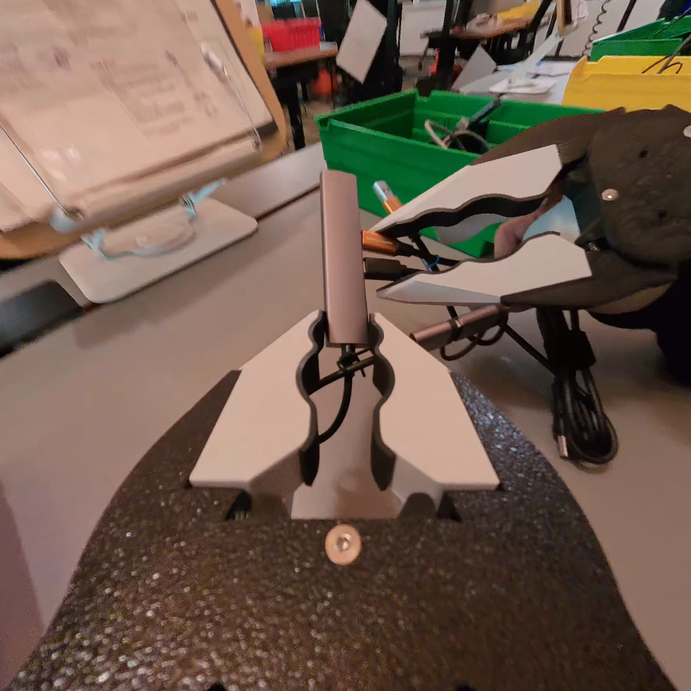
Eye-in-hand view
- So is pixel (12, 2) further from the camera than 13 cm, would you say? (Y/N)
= Y
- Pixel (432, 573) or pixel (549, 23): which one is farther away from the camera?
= pixel (549, 23)
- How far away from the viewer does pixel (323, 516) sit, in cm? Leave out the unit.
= 17.2
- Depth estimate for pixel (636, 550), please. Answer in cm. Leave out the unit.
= 15.2
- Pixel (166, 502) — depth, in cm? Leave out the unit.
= 6.0
